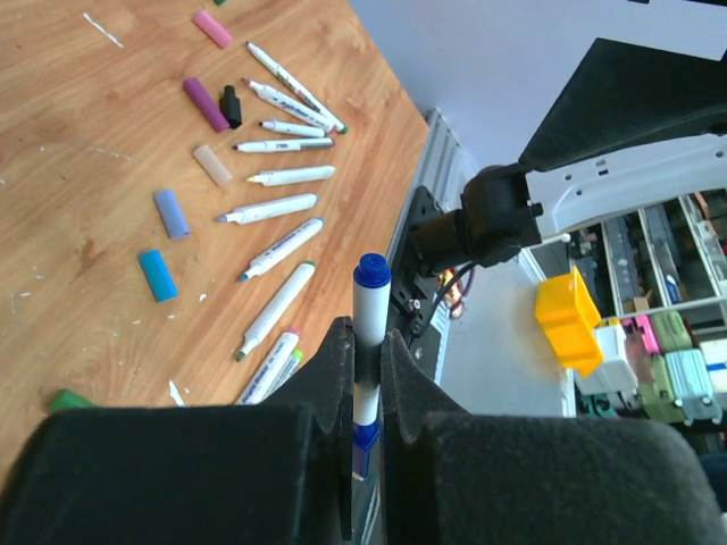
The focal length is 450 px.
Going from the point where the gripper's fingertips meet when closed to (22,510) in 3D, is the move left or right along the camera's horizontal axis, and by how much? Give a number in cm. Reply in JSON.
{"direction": "left", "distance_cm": 2.2}

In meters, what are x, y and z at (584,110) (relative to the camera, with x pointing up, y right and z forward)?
(0.072, 0.093, 0.191)

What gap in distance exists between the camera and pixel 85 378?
225 mm

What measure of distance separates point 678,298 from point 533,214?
3.78m

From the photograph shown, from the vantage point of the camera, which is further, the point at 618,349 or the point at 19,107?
the point at 618,349

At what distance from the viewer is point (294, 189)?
0.39 meters

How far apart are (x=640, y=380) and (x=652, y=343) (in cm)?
31.4

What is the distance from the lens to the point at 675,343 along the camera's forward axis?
10.598ft

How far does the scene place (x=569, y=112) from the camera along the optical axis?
193mm

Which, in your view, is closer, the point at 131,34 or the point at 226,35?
the point at 131,34

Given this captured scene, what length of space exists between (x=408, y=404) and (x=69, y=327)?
218mm

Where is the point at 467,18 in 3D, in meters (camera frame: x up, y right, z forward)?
(0.366, 0.137, 0.623)

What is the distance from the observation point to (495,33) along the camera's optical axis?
62.9 cm

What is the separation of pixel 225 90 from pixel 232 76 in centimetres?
2.8

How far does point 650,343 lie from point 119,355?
383.6 centimetres

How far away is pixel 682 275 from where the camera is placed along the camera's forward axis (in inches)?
137.99

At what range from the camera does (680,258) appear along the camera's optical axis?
3.59m

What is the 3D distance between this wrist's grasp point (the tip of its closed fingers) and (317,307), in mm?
231

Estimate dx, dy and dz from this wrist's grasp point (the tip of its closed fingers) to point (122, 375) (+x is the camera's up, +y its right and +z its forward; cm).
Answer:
(-3.5, -13.5, 9.0)

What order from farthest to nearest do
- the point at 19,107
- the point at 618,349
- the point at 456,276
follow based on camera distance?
the point at 618,349, the point at 456,276, the point at 19,107

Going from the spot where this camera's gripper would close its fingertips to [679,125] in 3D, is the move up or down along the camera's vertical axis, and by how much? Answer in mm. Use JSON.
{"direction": "up", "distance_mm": 81}

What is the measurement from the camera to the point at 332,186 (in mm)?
440

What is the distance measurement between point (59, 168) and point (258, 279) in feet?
0.46

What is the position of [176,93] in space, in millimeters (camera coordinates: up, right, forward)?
(134, -142, 322)

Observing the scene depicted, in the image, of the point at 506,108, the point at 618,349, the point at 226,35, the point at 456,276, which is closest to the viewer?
the point at 226,35

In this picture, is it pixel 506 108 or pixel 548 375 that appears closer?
pixel 506 108

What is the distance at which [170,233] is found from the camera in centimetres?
28.2
